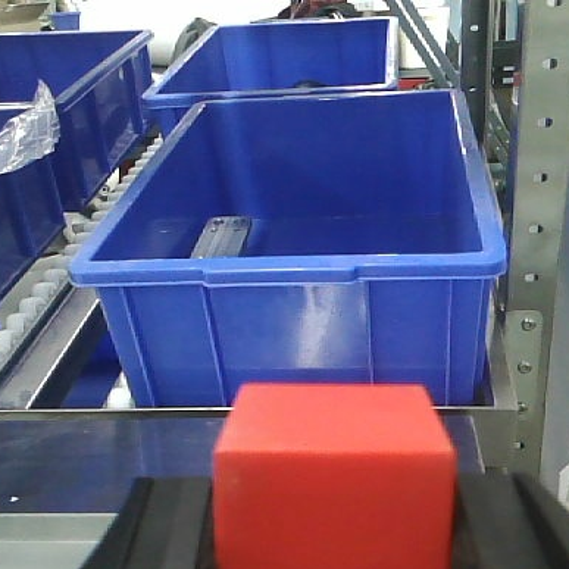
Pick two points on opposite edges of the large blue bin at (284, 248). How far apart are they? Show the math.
True size ≈ 34.3 cm
Endpoints: (82, 249), (504, 247)
Apparent size = √((504 − 82)² + (249 − 247)²) = 422 px
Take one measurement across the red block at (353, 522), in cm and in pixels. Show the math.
True size ≈ 3.2 cm
Endpoints: (215, 522), (450, 522)
Apparent size = 450 − 215 = 235 px
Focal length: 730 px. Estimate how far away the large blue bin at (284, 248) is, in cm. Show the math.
Depth = focal length × true size / apparent size = 730 × 34.3 / 422 = 59.3 cm
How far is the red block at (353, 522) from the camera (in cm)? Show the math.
Depth = focal length × true size / apparent size = 730 × 3.2 / 235 = 9.9 cm
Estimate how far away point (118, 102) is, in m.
1.198
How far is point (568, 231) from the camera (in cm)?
86.5
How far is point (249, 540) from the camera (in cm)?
9.9
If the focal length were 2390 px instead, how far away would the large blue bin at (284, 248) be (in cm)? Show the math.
Depth = focal length × true size / apparent size = 2390 × 34.3 / 422 = 194.3 cm
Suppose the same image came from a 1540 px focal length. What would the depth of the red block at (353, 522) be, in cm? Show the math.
Depth = focal length × true size / apparent size = 1540 × 3.2 / 235 = 21.0 cm
